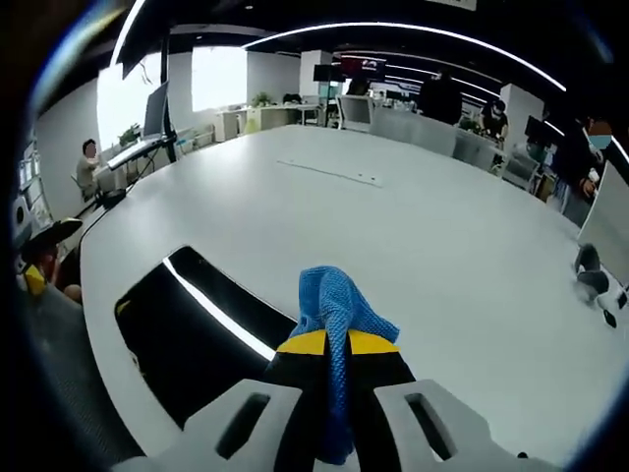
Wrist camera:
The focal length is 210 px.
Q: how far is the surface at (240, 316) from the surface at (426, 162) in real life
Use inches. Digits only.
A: 28.8
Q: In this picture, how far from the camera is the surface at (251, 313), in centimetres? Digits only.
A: 18.4
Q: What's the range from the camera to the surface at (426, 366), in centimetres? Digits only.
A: 14.8
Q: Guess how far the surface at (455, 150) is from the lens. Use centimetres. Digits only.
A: 82.6
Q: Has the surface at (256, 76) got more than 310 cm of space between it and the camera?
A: Yep.
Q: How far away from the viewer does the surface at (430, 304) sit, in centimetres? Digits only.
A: 20.4
